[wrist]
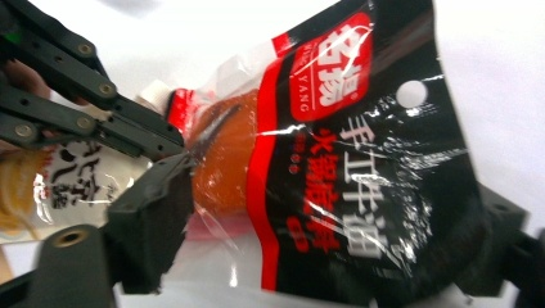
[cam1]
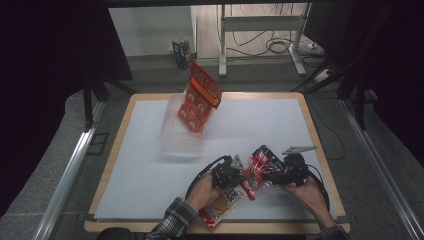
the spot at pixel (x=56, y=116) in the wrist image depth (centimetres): 12.5
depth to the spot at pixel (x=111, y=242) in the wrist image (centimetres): 6.3
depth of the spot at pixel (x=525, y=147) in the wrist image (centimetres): 11.2
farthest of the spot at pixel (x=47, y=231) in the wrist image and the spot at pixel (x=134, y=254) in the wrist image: spot at pixel (x=47, y=231) in the wrist image
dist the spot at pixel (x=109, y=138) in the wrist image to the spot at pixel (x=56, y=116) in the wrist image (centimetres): 2.4
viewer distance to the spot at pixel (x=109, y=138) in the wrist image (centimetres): 14.0
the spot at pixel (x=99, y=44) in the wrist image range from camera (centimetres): 25.1
